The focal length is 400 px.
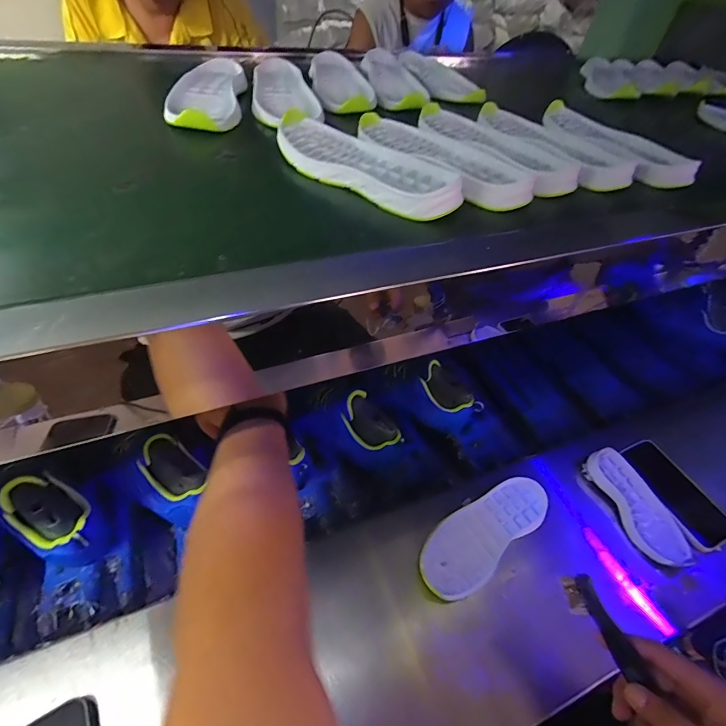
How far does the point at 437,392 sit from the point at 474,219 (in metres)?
0.30

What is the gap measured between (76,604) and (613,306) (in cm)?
102.1

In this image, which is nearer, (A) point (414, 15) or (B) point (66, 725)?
(B) point (66, 725)

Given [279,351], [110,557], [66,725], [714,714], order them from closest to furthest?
[714,714], [66,725], [110,557], [279,351]

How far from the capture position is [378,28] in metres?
1.34

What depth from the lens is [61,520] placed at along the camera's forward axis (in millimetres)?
430

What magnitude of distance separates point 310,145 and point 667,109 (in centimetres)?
77.7

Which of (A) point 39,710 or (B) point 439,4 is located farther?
(B) point 439,4

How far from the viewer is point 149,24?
110.2 centimetres

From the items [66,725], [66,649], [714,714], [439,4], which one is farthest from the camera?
[439,4]

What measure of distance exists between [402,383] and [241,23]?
120.4cm

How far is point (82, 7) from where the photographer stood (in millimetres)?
1053

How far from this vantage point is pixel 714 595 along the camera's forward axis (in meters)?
0.49

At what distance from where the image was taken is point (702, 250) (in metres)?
0.91

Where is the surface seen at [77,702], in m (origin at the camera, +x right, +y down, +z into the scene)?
(-0.264, 0.313, 0.366)

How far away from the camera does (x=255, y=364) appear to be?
33.31 inches

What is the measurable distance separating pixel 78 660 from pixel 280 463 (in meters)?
0.30

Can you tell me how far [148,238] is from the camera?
0.30m

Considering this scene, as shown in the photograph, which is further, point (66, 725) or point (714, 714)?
point (66, 725)

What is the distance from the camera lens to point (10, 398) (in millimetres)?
656

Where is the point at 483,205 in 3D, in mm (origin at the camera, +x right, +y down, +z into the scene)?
(120, -157, 394)

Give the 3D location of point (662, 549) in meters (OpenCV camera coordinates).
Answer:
(0.382, 0.239, 0.507)

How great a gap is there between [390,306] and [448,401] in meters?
0.18
